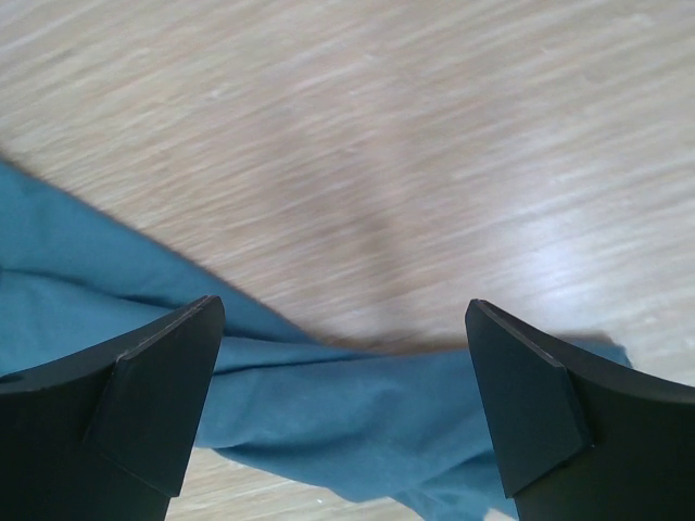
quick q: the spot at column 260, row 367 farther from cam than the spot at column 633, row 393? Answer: yes
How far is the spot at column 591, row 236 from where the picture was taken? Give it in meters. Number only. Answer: 0.253
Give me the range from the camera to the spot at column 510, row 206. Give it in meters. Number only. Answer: 0.259
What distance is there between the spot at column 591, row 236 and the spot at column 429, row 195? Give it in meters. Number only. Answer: 0.099
